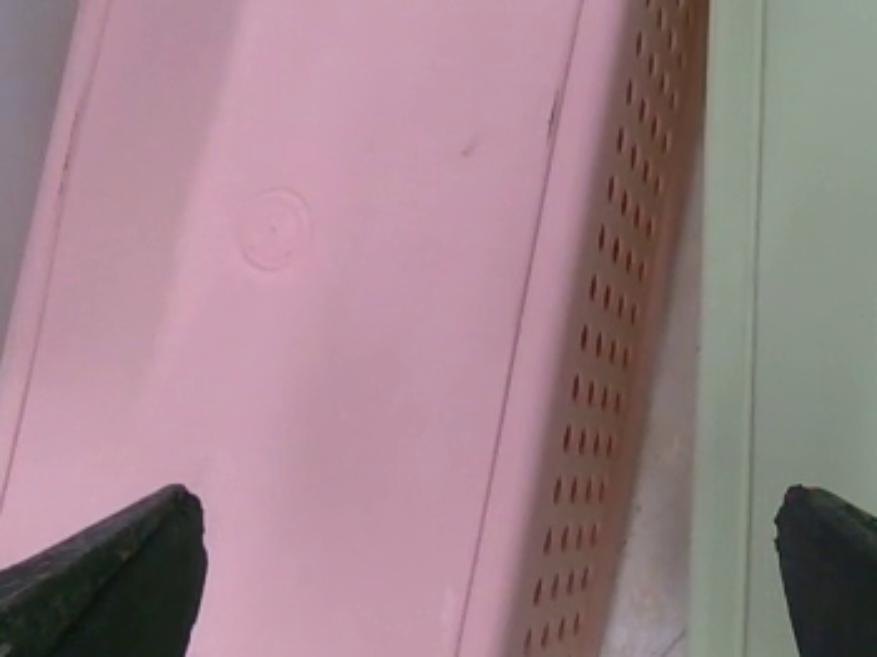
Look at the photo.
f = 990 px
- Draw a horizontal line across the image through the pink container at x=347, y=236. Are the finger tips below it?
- Yes.
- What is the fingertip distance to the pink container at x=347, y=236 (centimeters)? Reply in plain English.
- About 15.8 cm from the pink container at x=347, y=236.
